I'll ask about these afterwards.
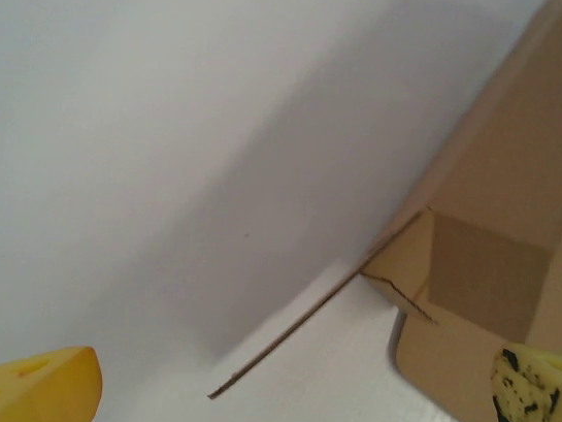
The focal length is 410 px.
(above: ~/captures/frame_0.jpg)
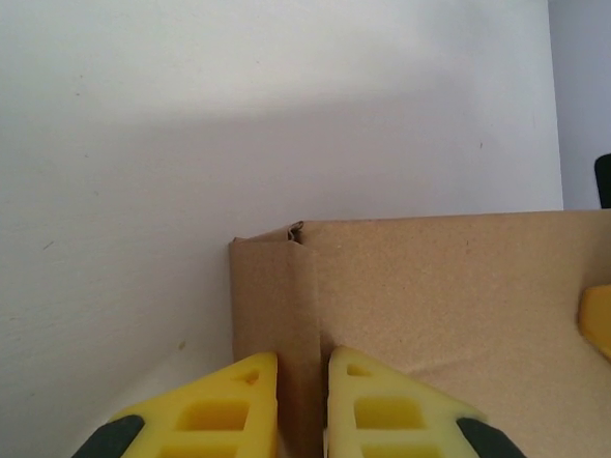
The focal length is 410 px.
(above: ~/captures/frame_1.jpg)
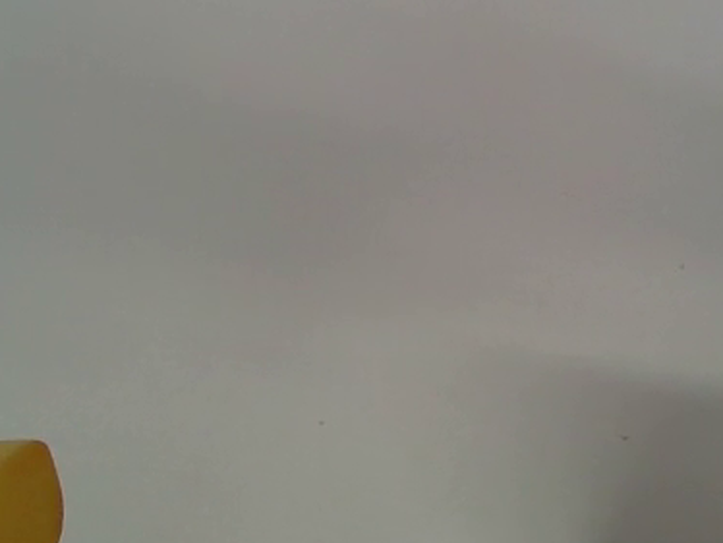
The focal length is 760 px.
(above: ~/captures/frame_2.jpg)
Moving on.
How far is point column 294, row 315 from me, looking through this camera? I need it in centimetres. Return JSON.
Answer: {"estimate_cm": 26}
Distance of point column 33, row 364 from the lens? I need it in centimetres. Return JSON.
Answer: {"estimate_cm": 24}
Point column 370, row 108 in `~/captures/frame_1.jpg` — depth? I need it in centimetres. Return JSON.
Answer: {"estimate_cm": 18}
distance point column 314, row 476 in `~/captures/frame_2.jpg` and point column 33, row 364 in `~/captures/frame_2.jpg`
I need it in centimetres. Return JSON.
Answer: {"estimate_cm": 9}
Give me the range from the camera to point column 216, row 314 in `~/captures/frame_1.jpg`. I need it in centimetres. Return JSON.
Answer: {"estimate_cm": 11}
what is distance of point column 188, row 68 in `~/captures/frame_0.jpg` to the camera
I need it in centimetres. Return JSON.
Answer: {"estimate_cm": 26}
